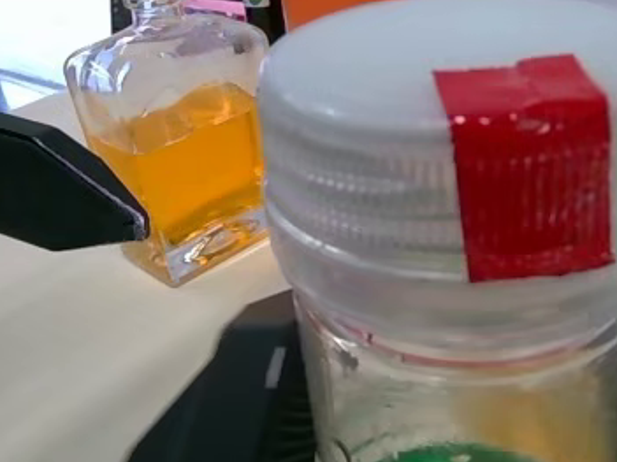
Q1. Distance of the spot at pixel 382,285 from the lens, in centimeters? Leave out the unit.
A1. 6.0

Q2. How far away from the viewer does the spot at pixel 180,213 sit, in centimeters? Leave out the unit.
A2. 36.3

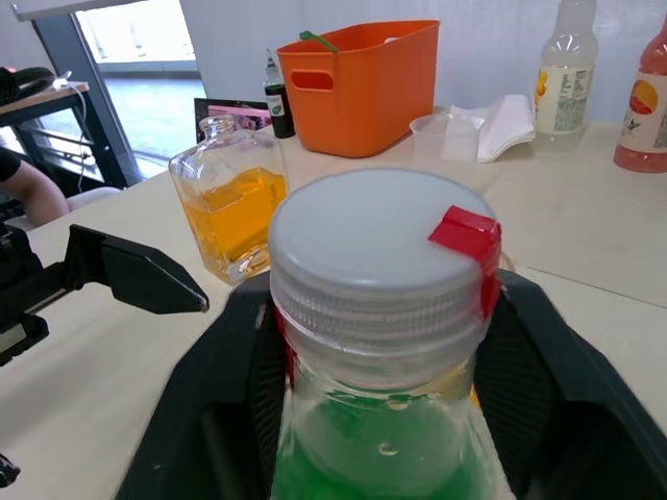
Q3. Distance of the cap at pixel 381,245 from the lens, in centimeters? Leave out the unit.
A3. 6.4

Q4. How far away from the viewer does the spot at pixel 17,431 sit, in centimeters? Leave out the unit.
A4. 26.9

